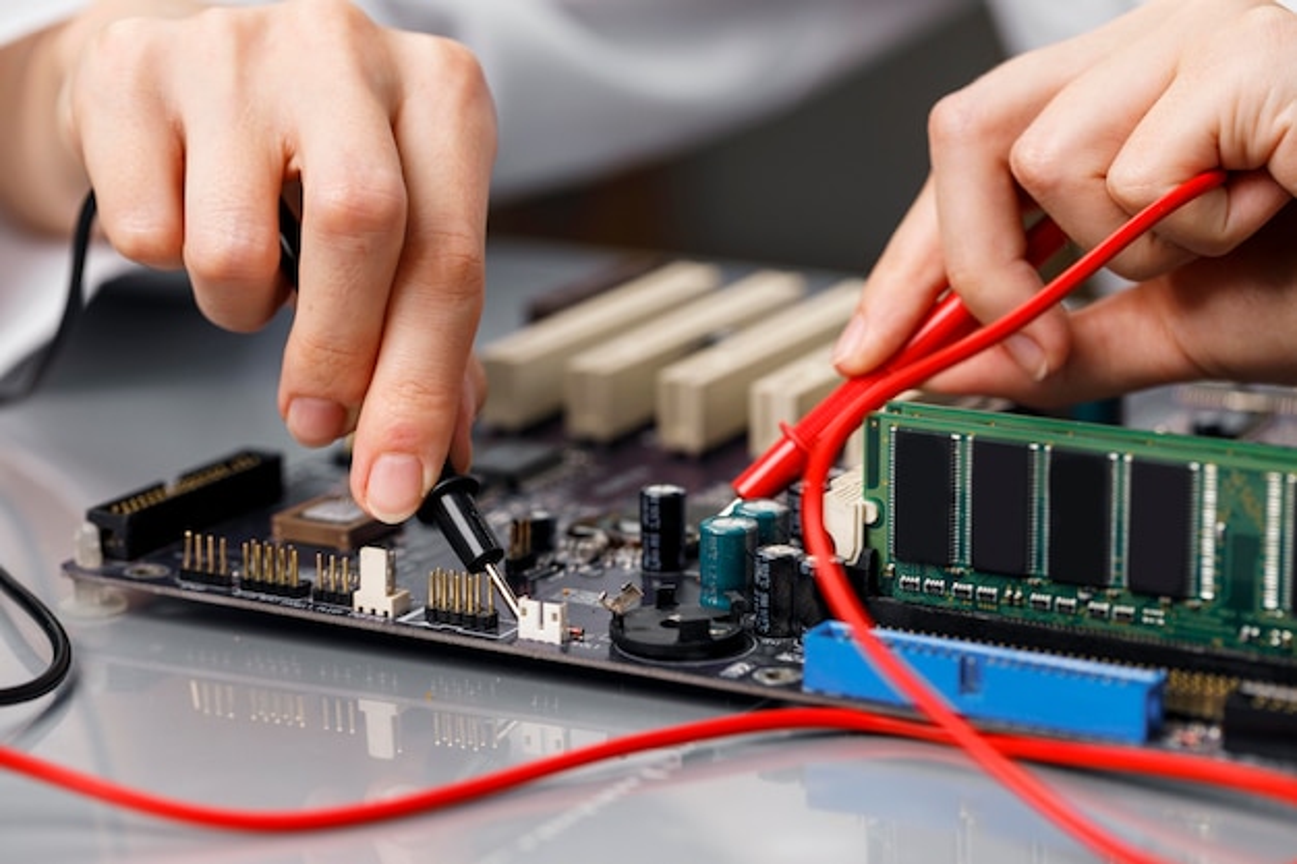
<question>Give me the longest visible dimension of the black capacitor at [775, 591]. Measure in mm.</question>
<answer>16 millimeters.</answer>
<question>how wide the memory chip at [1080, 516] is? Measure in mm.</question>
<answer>10 millimeters.</answer>
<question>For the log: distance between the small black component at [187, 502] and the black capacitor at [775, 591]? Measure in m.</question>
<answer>0.126 meters.</answer>
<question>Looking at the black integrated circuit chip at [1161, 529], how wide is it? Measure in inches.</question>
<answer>0.4 inches.</answer>
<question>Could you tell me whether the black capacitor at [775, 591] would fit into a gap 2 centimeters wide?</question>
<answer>Yes.</answer>
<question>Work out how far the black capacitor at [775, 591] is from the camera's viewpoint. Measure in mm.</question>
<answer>475 millimeters.</answer>
